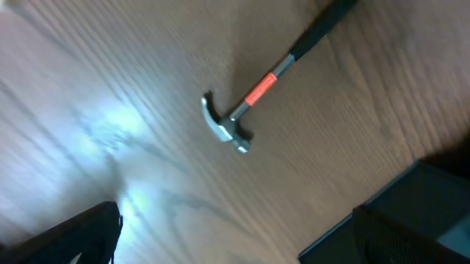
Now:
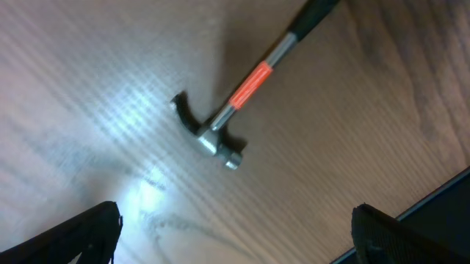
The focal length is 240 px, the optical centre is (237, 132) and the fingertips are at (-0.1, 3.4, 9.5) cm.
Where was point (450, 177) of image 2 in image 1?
[402, 170]
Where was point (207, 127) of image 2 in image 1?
[227, 118]
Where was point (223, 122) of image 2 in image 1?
[239, 115]
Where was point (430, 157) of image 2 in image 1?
[388, 154]
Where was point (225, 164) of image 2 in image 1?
[237, 148]
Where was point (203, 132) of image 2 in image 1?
[223, 122]
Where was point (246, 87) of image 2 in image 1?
[258, 90]
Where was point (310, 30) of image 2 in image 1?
[303, 54]
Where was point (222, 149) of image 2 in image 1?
[236, 136]
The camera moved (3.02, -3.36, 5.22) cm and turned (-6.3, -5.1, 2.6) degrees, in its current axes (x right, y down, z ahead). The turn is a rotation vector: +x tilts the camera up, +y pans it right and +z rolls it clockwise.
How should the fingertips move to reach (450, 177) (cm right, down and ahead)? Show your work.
Match in image 1: (402, 170)
Lens distortion: small
Without the rotation = (402, 170) rotated by (6.3, 5.1, -2.6) degrees = (435, 137)
Shift in y = 137 - 177 = -40 px
Pixels from centre = 137 - 132 = 5 px
Depth = (focal length * move down - pixels from centre * move ahead) / shift = (240 * (-3.36) - 5 * 5.22) / (-40) = (-806.4 - 26.1) / (-40) = -832.5 / (-40) = 20.8 cm
Right of the camera ≈ 18.8 cm
Down from the camera ≈ 3.9 cm
Offset = (right, down, depth) - fingertips = (18.8, 3.9, 20.8) - (-0.1, 3.4, 9.5) = (18.9, 0.5, 11.3) cm
Between the fingers? no
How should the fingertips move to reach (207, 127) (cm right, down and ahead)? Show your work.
Match in image 1: (227, 118)
Lens distortion: small
Without the rotation = (227, 118) rotated by (6.3, 5.1, -2.6) degrees = (247, 91)
Shift in x = 247 - 207 = 40 px
Pixels from centre = 247 - 237 = 10 px
Depth = (focal length * move right - pixels from centre * move ahead) / shift = (240 * 3.02 - 10 * 5.22) / 40 = (724.8 - 52.2) / 40 = 672.6 / 40 = 16.8 cm
Right of the camera = (x - centre x) * depth / focal length = (207 - 237) * 16.8 / 240 = -2.1 cm
Down from the camera = (y - centre y) * depth / focal length = (127 - 132) * 16.8 / 240 = -0.3 cm
Offset = (right, down, depth) - fingertips = (-2.1, -0.3, 16.8) - (-0.1, 3.4, 9.5) = (-2.0, -3.7, 7.3) cm
Between the fingers? no
